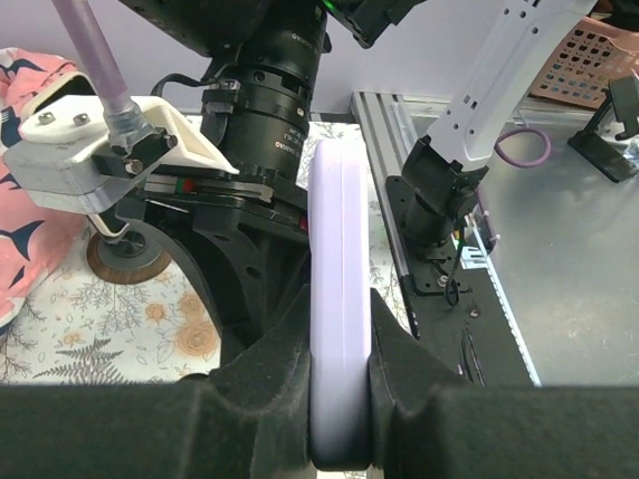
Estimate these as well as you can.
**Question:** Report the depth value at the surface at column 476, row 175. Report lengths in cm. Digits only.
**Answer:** 52.2

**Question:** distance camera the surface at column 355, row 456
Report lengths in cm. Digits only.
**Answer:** 9.0

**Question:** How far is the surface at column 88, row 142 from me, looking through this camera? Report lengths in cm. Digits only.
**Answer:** 17.4

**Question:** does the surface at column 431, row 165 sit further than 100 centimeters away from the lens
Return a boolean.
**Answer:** false

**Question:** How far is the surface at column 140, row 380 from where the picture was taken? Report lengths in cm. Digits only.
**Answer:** 47.8

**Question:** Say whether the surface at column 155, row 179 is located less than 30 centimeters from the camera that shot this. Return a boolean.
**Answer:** true

